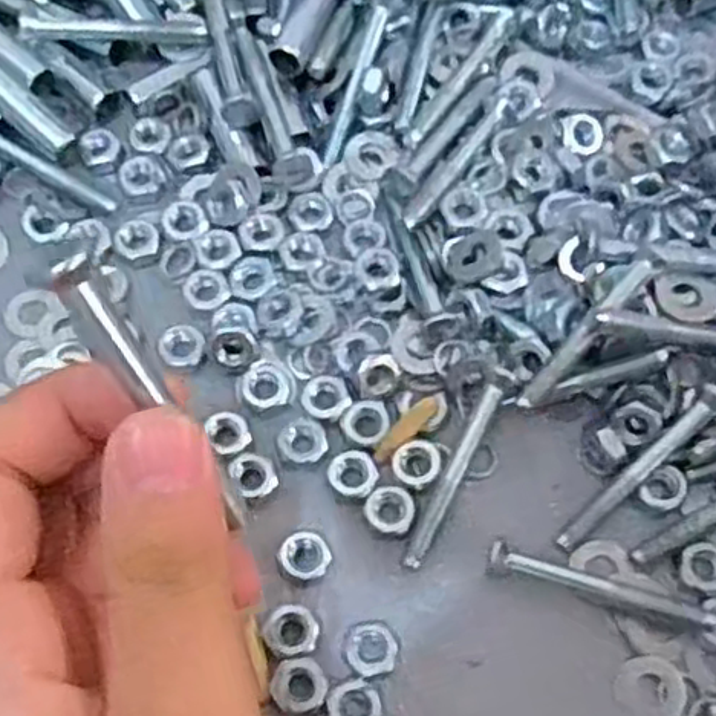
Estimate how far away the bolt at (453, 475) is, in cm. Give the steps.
Endpoints: (497, 385), (407, 569)
Real span: about 5.3 cm
Apparent span = sqrt((497 - 407)^2 + (569 - 385)^2) = 205 px
Focal length: about 950 px
Depth = focal length * real span / apparent span = 950 * 5.3 / 205 = 24.6 cm
